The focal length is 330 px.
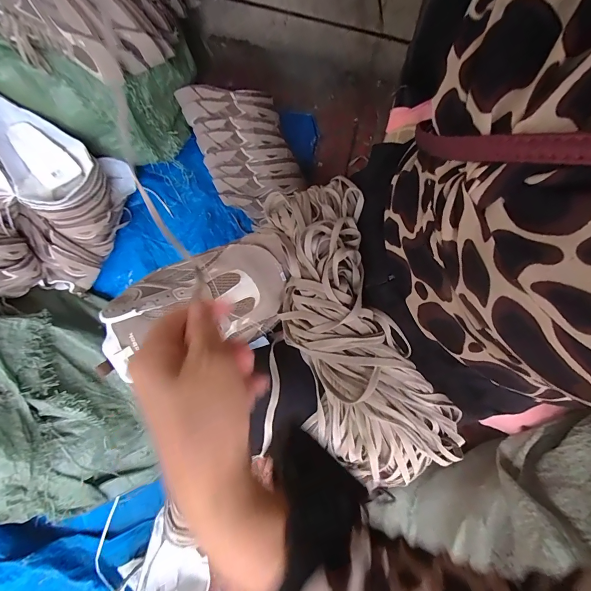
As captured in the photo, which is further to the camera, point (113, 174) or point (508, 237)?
point (113, 174)

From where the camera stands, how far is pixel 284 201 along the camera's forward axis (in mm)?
437

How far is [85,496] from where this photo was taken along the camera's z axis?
2.551 feet

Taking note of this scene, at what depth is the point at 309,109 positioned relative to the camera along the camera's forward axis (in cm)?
93.4

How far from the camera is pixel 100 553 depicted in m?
0.80

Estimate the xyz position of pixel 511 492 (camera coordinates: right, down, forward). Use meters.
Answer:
(0.297, 0.271, 0.461)

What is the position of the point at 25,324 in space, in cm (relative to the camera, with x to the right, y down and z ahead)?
(-59.5, 6.5, 73.7)

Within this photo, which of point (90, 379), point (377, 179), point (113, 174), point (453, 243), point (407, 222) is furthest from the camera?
point (113, 174)

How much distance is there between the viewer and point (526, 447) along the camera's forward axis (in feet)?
1.57

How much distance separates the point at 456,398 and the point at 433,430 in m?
0.04

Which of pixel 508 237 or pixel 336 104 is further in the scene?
pixel 336 104

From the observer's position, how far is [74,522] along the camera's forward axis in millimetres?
803

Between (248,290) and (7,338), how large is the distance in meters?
0.67

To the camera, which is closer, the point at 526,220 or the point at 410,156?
the point at 526,220

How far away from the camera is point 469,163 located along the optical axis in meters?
0.18

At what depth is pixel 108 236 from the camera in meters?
0.88

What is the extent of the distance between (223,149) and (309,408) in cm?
69.2

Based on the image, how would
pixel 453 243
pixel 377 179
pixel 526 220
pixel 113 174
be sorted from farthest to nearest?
pixel 113 174 → pixel 377 179 → pixel 453 243 → pixel 526 220

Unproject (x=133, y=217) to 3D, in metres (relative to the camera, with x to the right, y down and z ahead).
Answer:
(-0.465, -0.224, 0.960)

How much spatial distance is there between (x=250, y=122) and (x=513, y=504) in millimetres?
863

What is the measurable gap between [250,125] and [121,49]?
279 mm

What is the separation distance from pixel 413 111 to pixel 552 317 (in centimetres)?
47.3

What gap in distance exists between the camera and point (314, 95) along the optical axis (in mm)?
925
